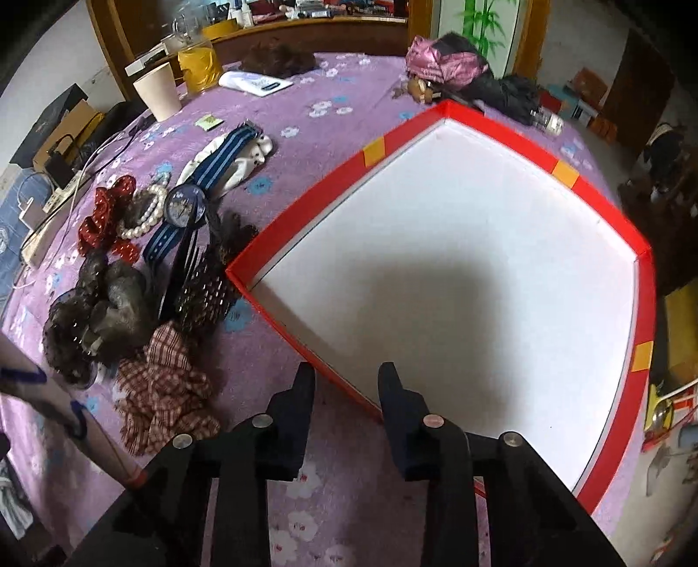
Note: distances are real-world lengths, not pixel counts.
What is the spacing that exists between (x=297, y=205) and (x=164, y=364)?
124mm

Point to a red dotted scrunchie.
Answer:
[104, 217]

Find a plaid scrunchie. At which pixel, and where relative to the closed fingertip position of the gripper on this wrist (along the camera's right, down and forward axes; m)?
(166, 388), offset (-0.096, 0.010, -0.015)

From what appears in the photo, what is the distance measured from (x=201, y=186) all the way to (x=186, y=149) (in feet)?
0.45

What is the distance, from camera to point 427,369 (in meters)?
0.14

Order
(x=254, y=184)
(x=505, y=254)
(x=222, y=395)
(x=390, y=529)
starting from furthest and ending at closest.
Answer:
(x=254, y=184) → (x=505, y=254) → (x=222, y=395) → (x=390, y=529)

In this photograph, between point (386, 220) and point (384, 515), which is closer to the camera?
point (384, 515)

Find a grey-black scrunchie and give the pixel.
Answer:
(100, 318)

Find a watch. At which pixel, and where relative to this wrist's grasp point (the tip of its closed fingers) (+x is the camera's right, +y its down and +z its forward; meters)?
[185, 207], offset (-0.130, -0.112, 0.051)

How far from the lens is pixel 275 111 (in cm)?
26.7

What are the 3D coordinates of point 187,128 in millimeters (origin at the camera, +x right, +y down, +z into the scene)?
(-226, -249, 277)

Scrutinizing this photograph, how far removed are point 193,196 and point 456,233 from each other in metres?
0.20

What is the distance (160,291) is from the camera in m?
0.17

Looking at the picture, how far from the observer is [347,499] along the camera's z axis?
0.372 feet

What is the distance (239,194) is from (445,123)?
22.3 centimetres

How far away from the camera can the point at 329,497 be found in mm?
114

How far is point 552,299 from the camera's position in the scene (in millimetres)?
146

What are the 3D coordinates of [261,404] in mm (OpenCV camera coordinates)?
(-46, 58, 136)

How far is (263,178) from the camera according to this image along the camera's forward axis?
0.693 ft

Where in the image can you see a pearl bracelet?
(146, 215)

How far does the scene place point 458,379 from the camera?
0.14 metres

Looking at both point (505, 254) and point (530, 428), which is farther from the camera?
point (505, 254)

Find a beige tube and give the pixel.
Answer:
(52,401)
